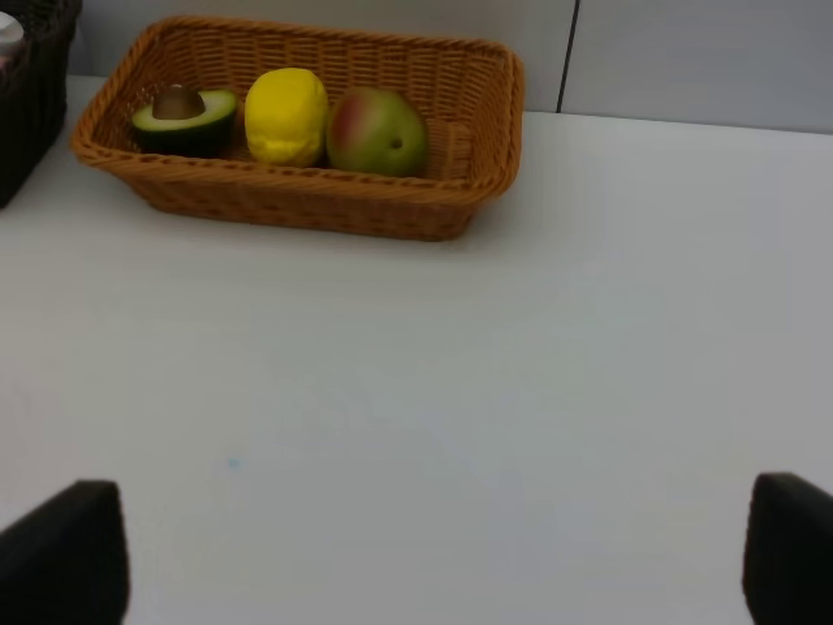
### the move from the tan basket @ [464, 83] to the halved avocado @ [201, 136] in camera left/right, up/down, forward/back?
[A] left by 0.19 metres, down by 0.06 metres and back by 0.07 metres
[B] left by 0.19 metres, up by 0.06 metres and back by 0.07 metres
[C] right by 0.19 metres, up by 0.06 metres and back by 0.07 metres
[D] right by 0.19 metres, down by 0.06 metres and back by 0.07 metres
A

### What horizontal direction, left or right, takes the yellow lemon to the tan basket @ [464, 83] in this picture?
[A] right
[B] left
A

